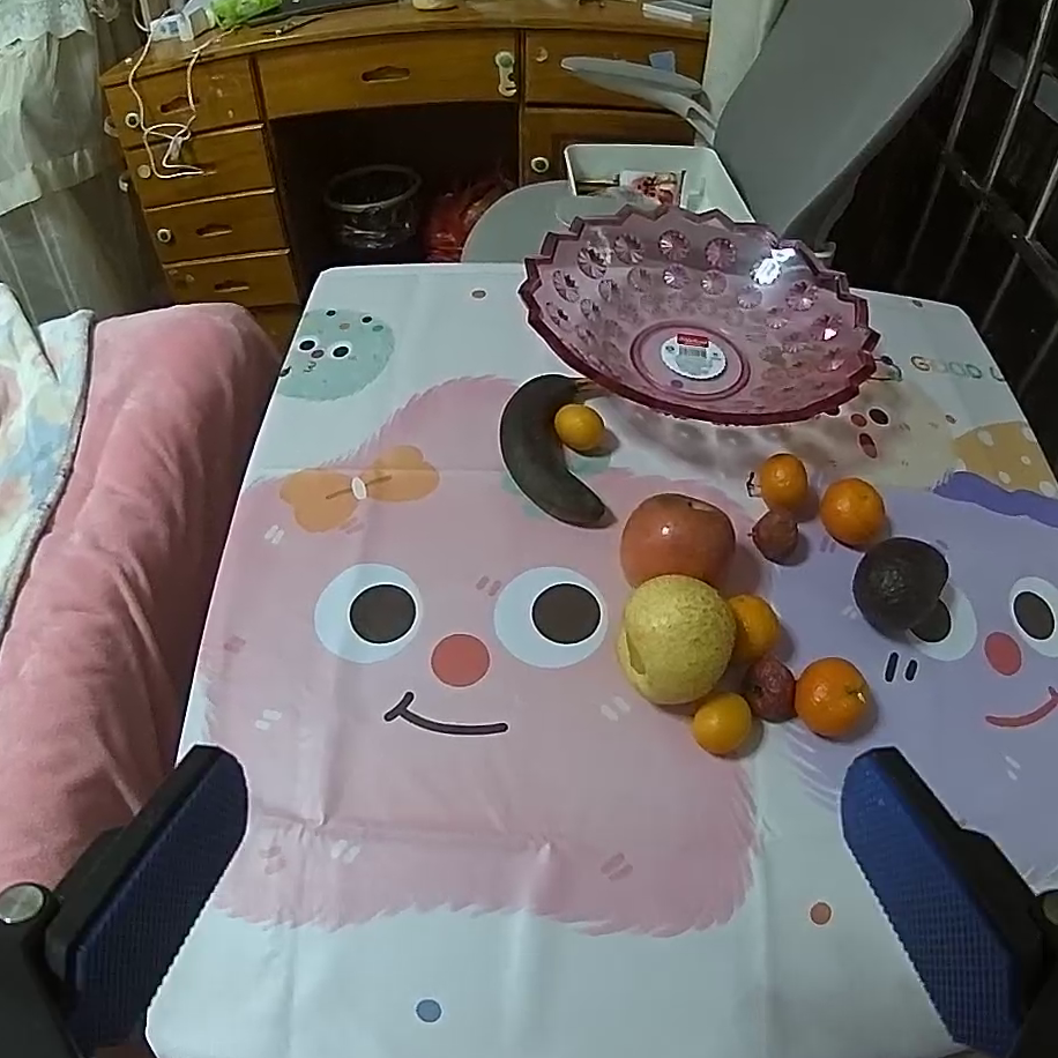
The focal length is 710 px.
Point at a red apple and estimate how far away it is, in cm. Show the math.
Pixel: (671, 534)
Endpoints: (620, 540), (735, 540)
Size in pixels = 735 − 620 = 115 px
Real size ≈ 6.7 cm
Depth = focal length × real size ÷ size in pixels = 710 × 6.7 ÷ 115 = 41.4 cm
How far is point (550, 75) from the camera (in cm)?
107.5
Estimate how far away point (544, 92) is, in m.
1.107
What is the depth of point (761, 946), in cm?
32.1
